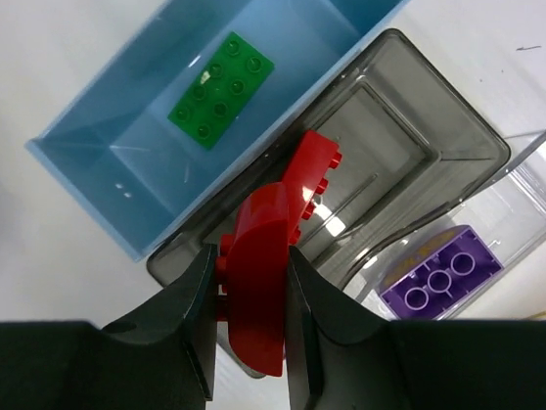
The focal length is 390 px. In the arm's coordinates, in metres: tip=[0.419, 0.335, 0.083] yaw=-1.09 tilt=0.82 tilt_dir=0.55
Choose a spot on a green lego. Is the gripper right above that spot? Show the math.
Green lego: pixel (238, 69)
Where the gripper would land: (250, 253)
Error right in the picture ≈ -0.013 m
Error up in the picture ≈ 0.092 m
Picture right, in the arm's axes = (cos(yaw), sin(yaw)) = (cos(-1.09), sin(-1.09)) = (0.462, -0.887)
Picture up, in the arm's axes = (-sin(yaw), cos(yaw)) = (0.887, 0.462)
Move = error right × picture right + error up × picture up = -0.013 × (0.462, -0.887) + 0.092 × (0.887, 0.462) = (0.076, 0.054) m
Target = tip + move = (0.419, 0.335) + (0.076, 0.054) = (0.495, 0.389) m
Length of the move = √(0.076² + 0.054²) = 0.093 m
Lined up (within 0.02 m)? 0.093 ≥ 0.02, so no
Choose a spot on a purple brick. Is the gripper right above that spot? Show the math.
Purple brick: pixel (444, 276)
Where the gripper would land: (250, 253)
Error right in the picture ≈ 0.104 m
Error up in the picture ≈ -0.027 m
Picture right, in the arm's axes = (cos(yaw), sin(yaw)) = (cos(-1.09), sin(-1.09)) = (0.462, -0.887)
Picture up, in the arm's axes = (-sin(yaw), cos(yaw)) = (0.887, 0.462)
Move = error right × picture right + error up × picture up = 0.104 × (0.462, -0.887) + (-0.027) × (0.887, 0.462) = (0.024, -0.105) m
Target = tip + move = (0.419, 0.335) + (0.024, -0.105) = (0.443, 0.230) m
Length of the move = √(0.024² + (-0.105)²) = 0.108 m
Lined up (within 0.02 m)? 0.108 ≥ 0.02, so no
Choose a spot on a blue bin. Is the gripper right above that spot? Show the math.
Blue bin: pixel (310, 12)
Where the gripper would land: (250, 253)
Error right in the picture ≈ 0.029 m
Error up in the picture ≈ 0.128 m
Picture right, in the arm's axes = (cos(yaw), sin(yaw)) = (cos(-1.09), sin(-1.09)) = (0.462, -0.887)
Picture up, in the arm's axes = (-sin(yaw), cos(yaw)) = (0.887, 0.462)
Move = error right × picture right + error up × picture up = 0.029 × (0.462, -0.887) + 0.128 × (0.887, 0.462) = (0.127, 0.033) m
Target = tip + move = (0.419, 0.335) + (0.127, 0.033) = (0.546, 0.368) m
Length of the move = √(0.127² + 0.033²) = 0.131 m
Lined up (within 0.02 m)? 0.131 ≥ 0.02, so no
